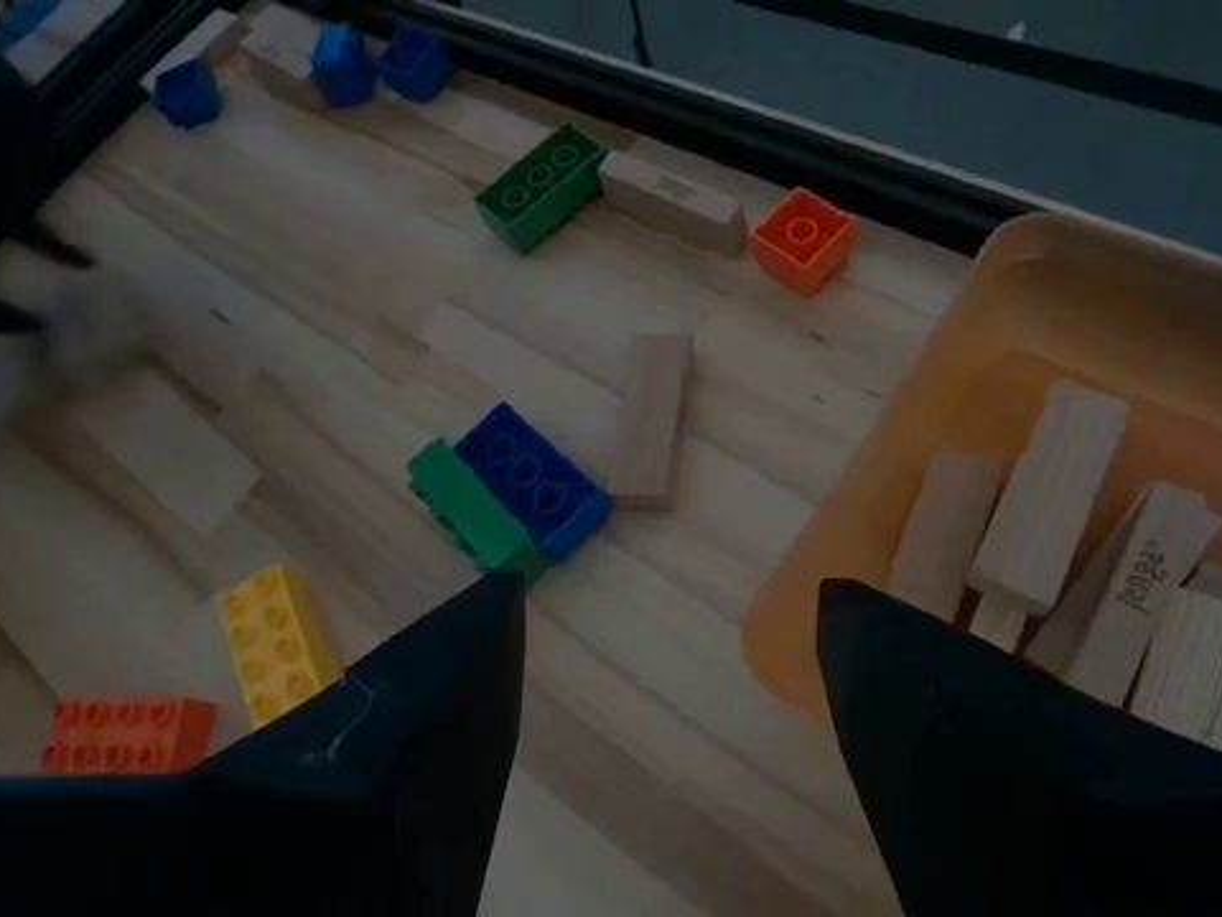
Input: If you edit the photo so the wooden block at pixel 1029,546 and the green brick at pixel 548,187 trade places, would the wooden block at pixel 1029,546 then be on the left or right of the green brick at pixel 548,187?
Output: Left.
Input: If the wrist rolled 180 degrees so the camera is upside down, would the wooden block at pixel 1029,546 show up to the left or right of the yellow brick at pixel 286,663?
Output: Left.
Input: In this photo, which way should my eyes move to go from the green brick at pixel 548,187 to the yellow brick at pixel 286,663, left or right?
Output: Left.
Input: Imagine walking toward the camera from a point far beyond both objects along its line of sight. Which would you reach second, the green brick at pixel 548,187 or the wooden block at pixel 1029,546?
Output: The wooden block.
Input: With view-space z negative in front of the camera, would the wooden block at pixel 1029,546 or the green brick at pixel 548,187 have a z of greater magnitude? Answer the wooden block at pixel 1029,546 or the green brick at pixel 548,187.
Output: The green brick.
